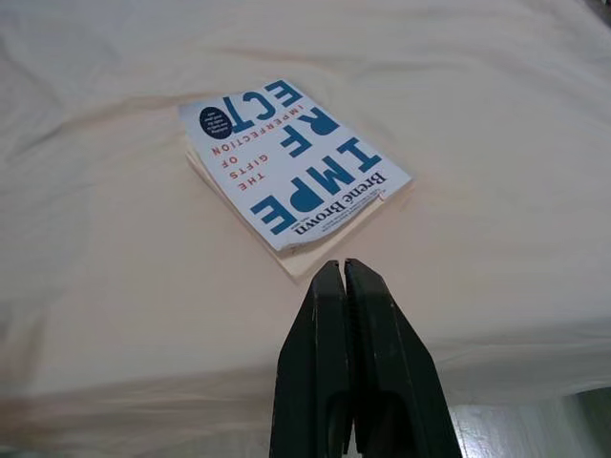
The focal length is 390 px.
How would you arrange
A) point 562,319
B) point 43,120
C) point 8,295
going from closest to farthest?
point 562,319, point 8,295, point 43,120

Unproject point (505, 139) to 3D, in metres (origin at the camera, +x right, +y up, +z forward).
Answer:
(0.184, 0.078, 0.358)

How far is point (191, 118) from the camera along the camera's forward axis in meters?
0.36

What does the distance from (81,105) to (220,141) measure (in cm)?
26.6

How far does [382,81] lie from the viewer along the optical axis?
424 mm

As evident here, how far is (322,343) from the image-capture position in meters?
0.07

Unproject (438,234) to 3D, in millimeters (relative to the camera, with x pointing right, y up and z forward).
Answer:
(113, -9, 330)

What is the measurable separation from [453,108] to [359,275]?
348mm

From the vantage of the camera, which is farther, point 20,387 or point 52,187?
point 52,187

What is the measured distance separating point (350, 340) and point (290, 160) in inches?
12.03

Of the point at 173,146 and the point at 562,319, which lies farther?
the point at 173,146

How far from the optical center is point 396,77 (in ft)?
1.39

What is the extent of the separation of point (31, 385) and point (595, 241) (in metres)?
0.50

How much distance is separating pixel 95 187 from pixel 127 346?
0.20m

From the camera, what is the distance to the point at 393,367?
0.07m

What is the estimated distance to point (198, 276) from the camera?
36.1cm

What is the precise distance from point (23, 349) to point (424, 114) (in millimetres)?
451

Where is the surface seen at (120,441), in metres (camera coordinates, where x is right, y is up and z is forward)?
(-0.205, -0.240, 0.425)

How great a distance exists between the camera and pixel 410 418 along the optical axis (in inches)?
2.42

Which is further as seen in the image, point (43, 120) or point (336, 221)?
point (43, 120)

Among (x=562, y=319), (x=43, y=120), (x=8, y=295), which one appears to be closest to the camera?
(x=562, y=319)

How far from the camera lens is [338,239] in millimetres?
327

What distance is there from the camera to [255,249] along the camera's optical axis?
14.17 inches
